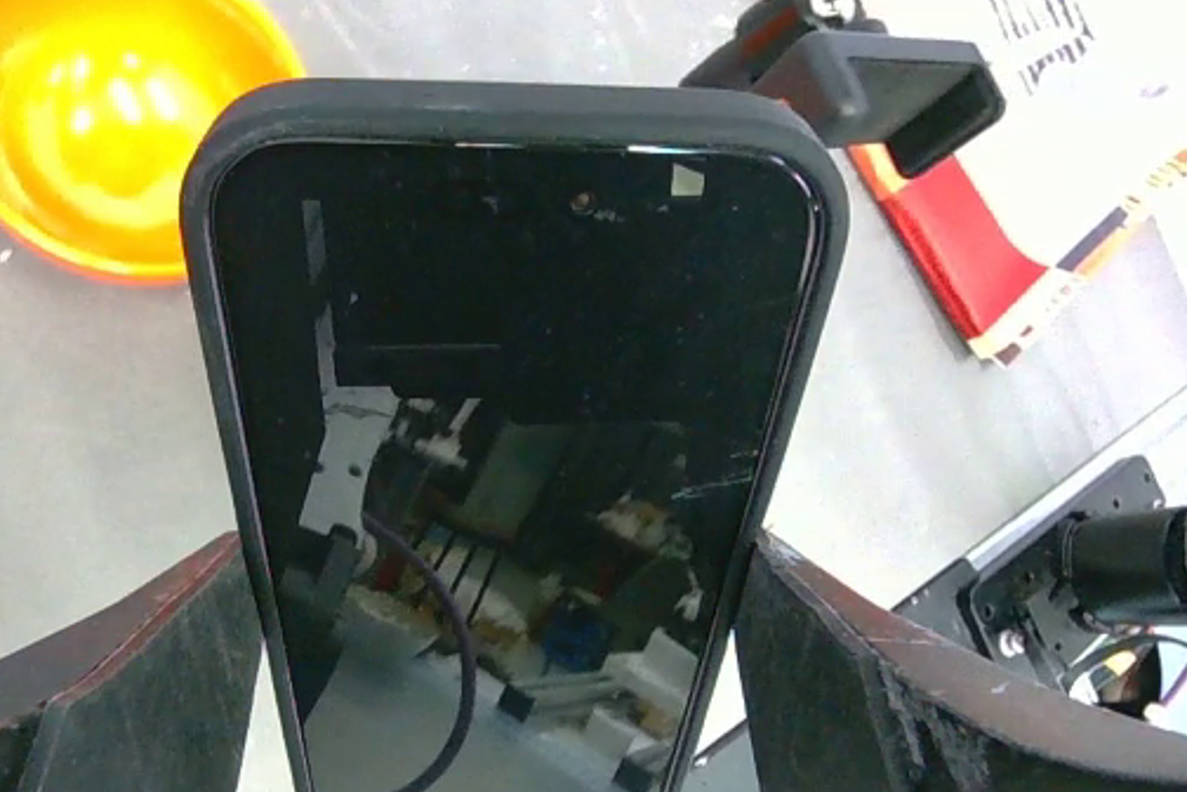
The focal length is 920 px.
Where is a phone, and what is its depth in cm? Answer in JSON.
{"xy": [509, 319], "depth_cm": 11.1}
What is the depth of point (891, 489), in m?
0.48
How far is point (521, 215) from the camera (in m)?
0.10
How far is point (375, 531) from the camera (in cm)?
13.2
